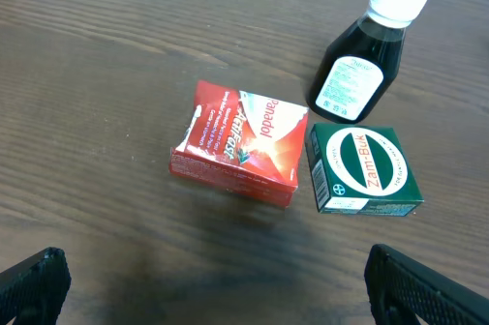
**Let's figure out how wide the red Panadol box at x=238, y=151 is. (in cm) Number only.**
8

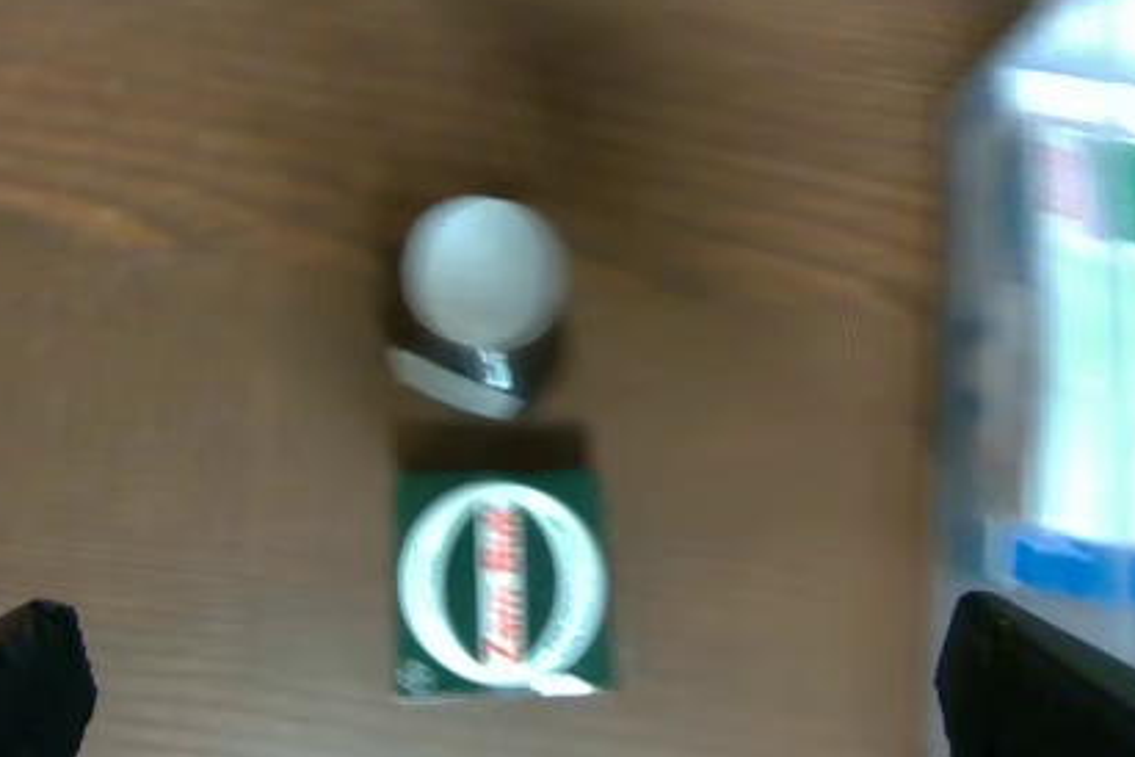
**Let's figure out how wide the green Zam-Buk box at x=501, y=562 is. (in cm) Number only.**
6

